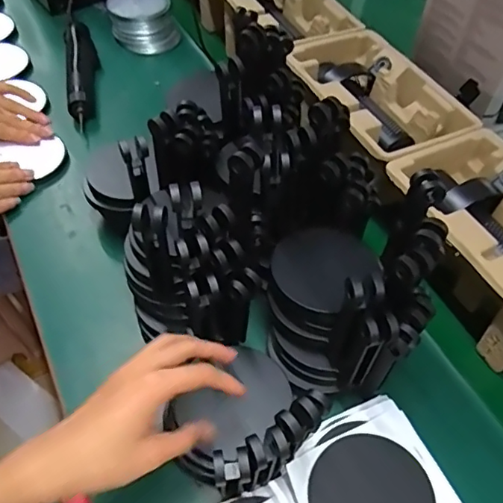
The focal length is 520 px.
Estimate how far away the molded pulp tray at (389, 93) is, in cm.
64.3
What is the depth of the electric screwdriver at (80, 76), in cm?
76.0
